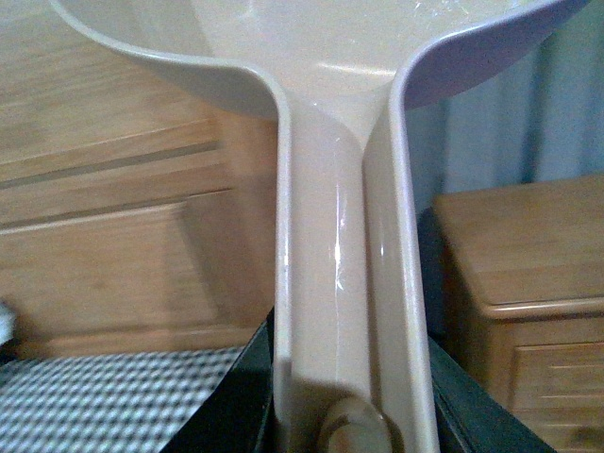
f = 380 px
Measure how far the spot at pixel <111, 228> and the wooden headboard at <114, 237> are from each other. Measure in millimetres.
13
Measure how far the spot at pixel <448, 49> and the pale pink dustpan at <332, 189> are from each other. Measure in millimetres.
42
Measure how far the spot at pixel <40, 224> and the spot at pixel <278, 384> are from each other. Measure in millimetres.
597
Measure how far the spot at pixel <390, 344> and the spot at pixel <252, 171> are from each other. Measure in millimetres.
414
